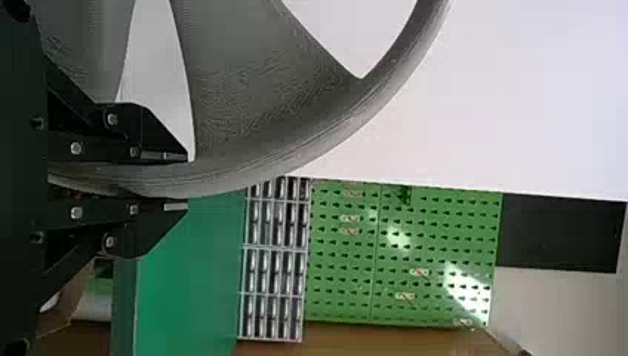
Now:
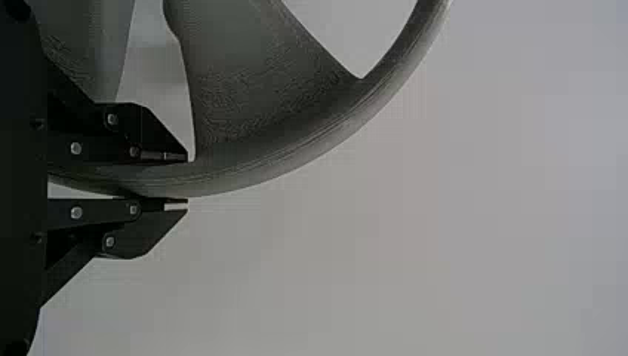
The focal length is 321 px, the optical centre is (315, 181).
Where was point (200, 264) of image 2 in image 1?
hidden
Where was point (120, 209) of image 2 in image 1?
on the gripper
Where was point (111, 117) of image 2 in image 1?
on the gripper
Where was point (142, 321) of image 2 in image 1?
hidden
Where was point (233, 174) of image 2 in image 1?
moved
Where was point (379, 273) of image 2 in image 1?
[425, 105]
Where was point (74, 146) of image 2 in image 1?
on the gripper
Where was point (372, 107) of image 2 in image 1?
moved
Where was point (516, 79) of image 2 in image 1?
out of view
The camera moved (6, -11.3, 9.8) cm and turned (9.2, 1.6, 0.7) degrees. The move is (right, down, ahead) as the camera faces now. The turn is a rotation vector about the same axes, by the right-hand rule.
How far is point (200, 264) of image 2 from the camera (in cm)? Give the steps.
Match in image 1: hidden, so can't triangulate
Estimated depth ≈ 28.4 cm
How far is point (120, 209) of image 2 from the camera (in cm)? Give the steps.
Match in image 1: it moves with the camera, so can't triangulate
Estimated depth ≈ 11.2 cm
